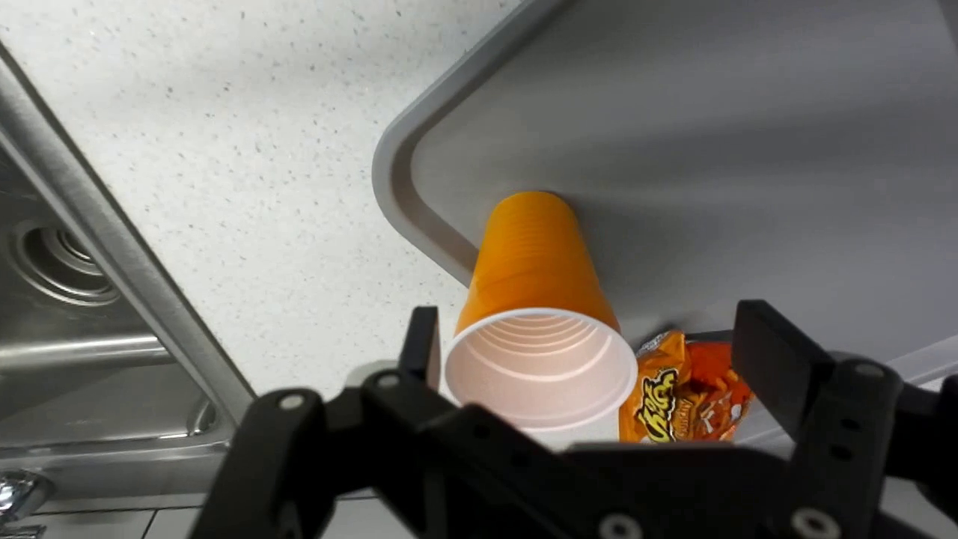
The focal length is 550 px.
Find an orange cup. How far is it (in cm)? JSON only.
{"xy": [540, 364], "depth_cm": 31.0}
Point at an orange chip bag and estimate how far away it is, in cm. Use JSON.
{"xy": [686, 403], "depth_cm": 36.6}
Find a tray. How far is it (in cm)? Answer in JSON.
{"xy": [733, 126], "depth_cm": 29.9}
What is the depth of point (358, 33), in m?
0.275
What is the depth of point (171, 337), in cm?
43.3
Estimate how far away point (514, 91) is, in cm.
29.0
